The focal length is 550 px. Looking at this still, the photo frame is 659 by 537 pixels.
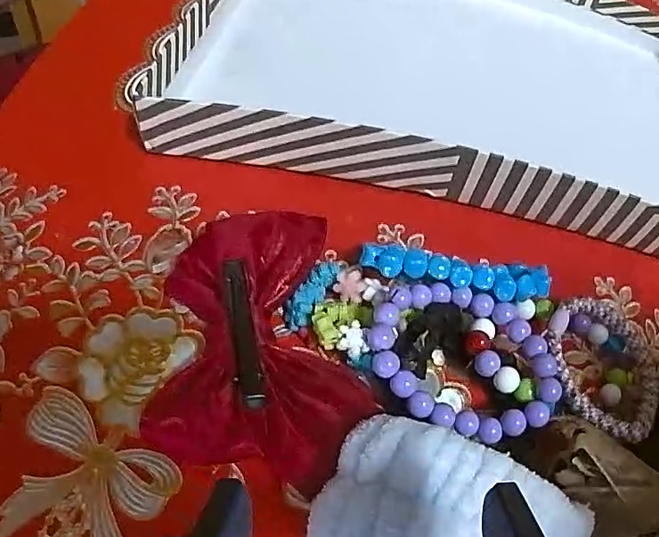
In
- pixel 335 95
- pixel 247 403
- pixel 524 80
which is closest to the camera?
pixel 247 403

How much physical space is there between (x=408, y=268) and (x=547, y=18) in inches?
10.89

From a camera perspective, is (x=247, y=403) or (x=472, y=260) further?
(x=472, y=260)

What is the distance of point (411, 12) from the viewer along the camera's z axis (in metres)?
0.34

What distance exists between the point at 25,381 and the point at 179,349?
0.216 feet

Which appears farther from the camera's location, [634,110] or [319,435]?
[634,110]

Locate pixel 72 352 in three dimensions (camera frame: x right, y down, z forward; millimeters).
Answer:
(-101, 30, 198)

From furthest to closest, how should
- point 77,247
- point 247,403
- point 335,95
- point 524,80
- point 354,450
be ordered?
point 524,80, point 335,95, point 77,247, point 247,403, point 354,450

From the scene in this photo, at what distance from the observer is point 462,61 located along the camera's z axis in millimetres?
311

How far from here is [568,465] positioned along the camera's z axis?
16.3 centimetres

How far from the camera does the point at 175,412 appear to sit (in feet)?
0.58

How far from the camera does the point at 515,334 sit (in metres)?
0.20

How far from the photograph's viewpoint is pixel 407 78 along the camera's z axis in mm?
295

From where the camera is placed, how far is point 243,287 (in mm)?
192

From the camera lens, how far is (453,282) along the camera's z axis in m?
0.20

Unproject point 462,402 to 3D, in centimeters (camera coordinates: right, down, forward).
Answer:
(4.9, 4.9, 19.5)

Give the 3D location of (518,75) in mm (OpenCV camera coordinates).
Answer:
(112, -122, 310)

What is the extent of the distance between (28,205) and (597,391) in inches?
10.60

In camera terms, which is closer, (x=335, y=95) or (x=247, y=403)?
(x=247, y=403)

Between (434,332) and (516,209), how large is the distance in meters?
0.09

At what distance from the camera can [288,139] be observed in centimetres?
23.4

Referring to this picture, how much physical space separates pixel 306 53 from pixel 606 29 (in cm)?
23.5

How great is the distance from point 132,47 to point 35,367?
0.21 m
